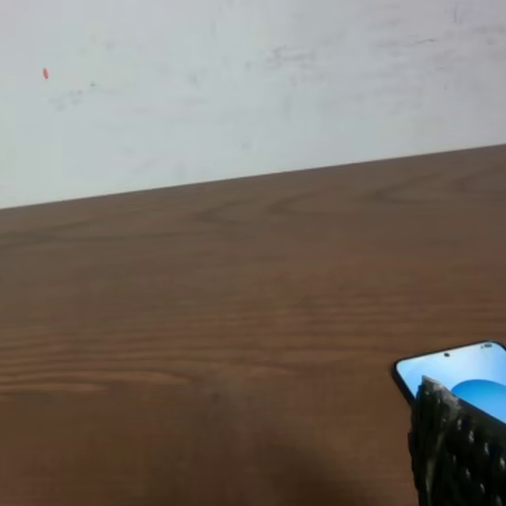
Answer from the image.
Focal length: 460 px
[request] How far in front of the tool tip does the phone sit along the tool axis, ignoring sideways offset? Report lengths in m.
[reply] 0.148 m
[request] If the gripper were to line up with the phone, would it shift left or right?
[reply] Right
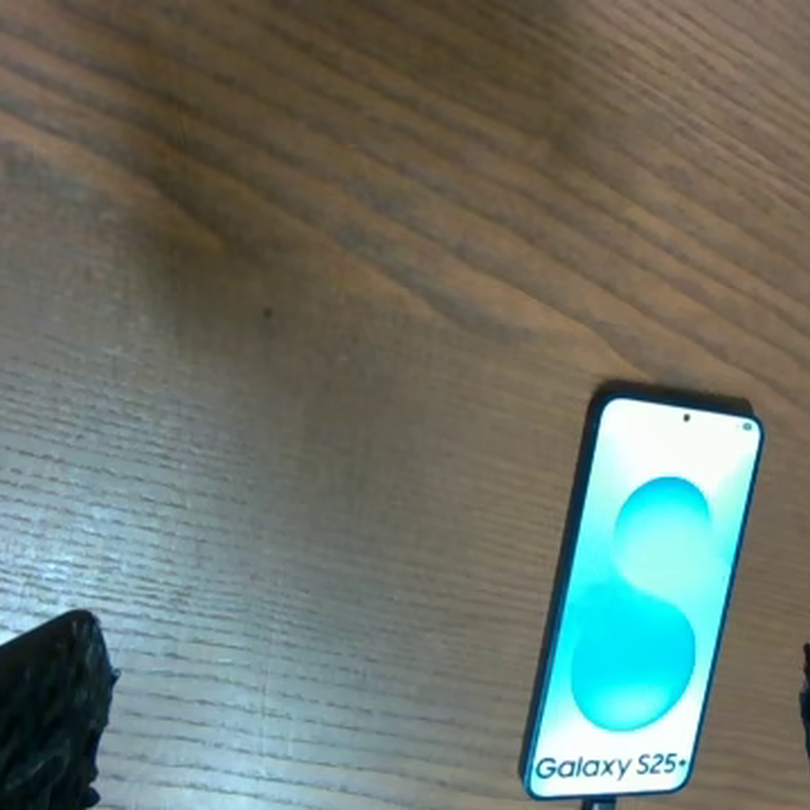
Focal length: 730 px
[request] How far in front of the tool tip does the phone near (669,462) sit along the tool axis, ignoring sideways offset? Report lengths in m.
[reply] 0.164 m
[request] If the gripper were to line up with the phone, would it shift left or right?
[reply] Right
